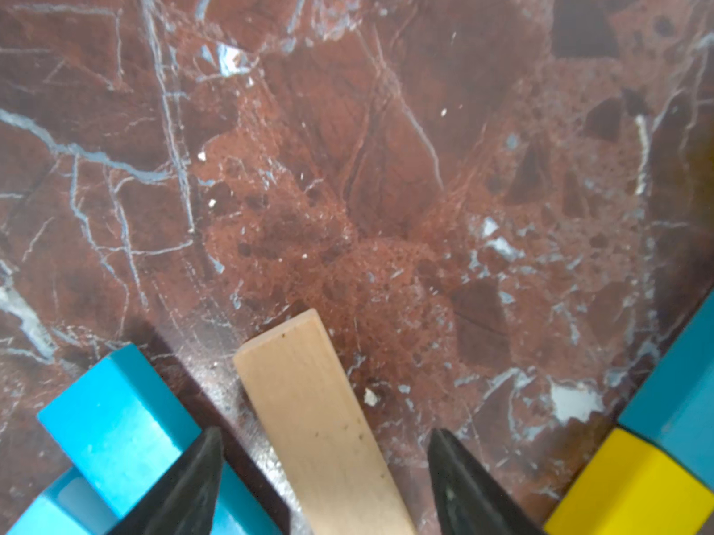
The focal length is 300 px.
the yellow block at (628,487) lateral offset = 10.3 cm right
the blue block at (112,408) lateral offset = 6.6 cm left
